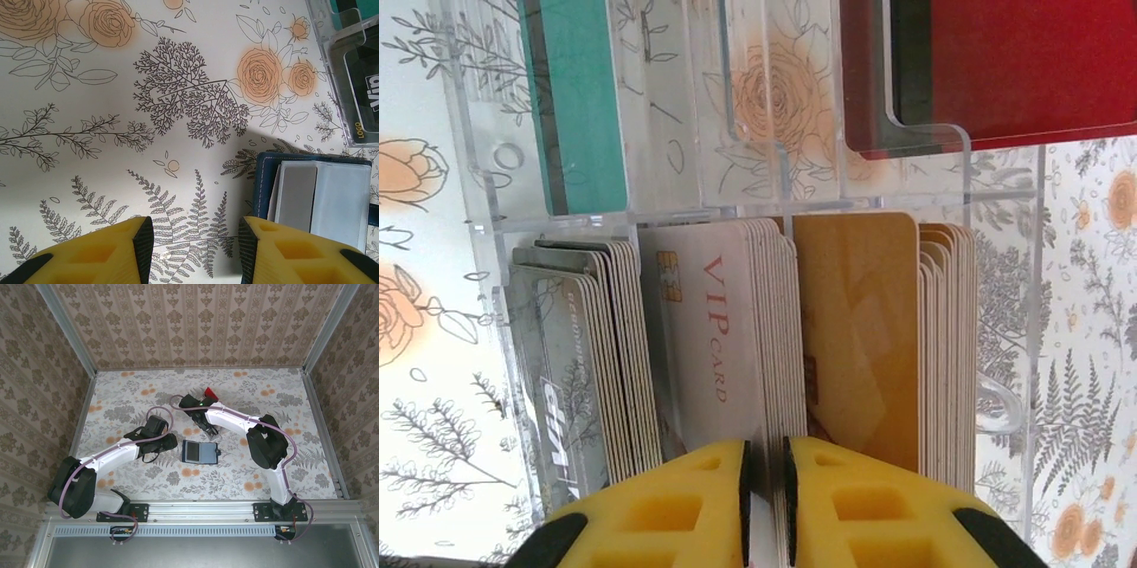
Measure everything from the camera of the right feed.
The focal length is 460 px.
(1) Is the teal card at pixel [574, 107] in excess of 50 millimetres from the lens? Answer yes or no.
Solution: yes
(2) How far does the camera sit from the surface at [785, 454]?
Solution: 90 millimetres
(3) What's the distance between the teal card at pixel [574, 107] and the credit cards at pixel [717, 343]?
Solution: 91 millimetres
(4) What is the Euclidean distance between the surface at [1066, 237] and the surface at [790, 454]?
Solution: 280 millimetres
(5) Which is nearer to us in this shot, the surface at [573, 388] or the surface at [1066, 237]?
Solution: the surface at [573, 388]
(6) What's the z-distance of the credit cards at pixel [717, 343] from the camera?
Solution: 91 millimetres
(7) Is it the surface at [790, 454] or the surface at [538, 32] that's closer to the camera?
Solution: the surface at [790, 454]
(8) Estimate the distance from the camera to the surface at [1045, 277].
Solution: 276 millimetres
